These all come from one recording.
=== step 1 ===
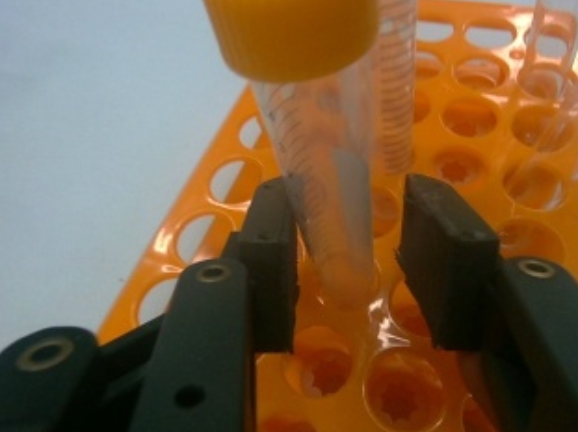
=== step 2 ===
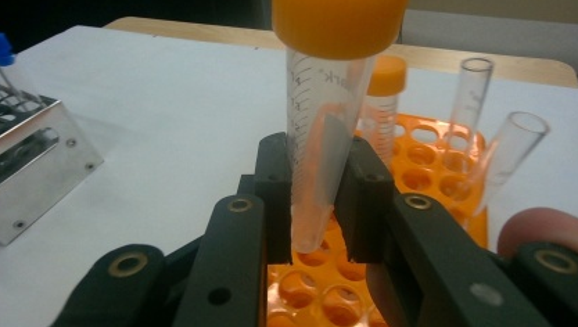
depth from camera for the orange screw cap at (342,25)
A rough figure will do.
4 cm

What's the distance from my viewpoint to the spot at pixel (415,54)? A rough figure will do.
43 cm

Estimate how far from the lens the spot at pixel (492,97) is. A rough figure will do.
31 cm

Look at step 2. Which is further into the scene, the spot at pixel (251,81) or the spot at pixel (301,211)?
The spot at pixel (251,81)

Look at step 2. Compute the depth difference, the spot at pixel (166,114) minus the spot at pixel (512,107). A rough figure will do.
5 cm

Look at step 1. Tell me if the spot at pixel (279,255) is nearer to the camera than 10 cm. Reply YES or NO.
YES

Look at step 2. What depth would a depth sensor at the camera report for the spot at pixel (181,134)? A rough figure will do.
32 cm

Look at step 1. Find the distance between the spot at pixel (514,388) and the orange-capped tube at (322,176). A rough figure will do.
5 cm

